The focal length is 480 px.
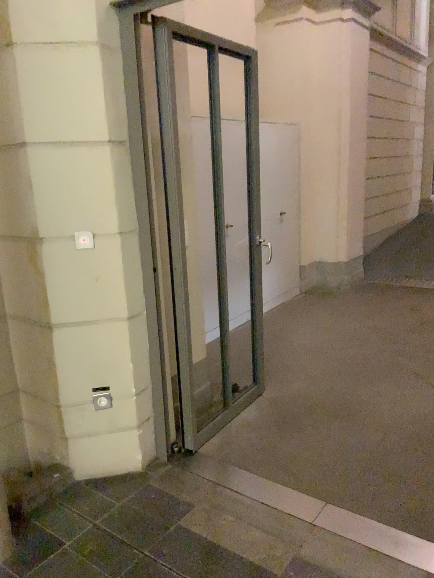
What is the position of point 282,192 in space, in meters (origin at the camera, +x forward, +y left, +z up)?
(4.94, -0.66, 0.98)

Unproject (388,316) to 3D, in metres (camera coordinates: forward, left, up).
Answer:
(4.61, -1.63, -0.28)

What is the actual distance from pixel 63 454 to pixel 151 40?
1979 mm

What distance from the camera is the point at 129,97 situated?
2104mm

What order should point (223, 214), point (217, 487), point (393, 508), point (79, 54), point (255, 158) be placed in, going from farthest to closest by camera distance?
point (223, 214), point (255, 158), point (217, 487), point (393, 508), point (79, 54)

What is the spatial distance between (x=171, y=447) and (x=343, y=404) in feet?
3.75

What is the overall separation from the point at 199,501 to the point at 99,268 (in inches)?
45.7

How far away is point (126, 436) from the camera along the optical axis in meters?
2.41

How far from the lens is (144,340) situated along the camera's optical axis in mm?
2379

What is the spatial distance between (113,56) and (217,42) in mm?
669

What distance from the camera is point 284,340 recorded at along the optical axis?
4.12 metres

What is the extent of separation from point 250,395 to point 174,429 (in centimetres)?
77

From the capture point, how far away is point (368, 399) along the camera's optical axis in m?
3.07

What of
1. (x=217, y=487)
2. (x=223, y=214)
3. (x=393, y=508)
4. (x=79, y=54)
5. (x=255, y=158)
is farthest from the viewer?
(x=223, y=214)

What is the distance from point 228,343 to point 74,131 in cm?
145

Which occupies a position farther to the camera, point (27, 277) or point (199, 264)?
point (199, 264)

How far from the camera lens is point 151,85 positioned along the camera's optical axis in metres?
2.13

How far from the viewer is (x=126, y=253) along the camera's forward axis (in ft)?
7.29

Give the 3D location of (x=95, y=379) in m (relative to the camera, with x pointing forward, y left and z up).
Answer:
(2.31, 0.59, -0.44)

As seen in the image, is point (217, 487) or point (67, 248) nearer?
point (67, 248)

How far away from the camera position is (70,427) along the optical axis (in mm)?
2340

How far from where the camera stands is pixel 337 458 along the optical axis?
2.48 meters

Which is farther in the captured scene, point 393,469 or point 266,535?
point 393,469
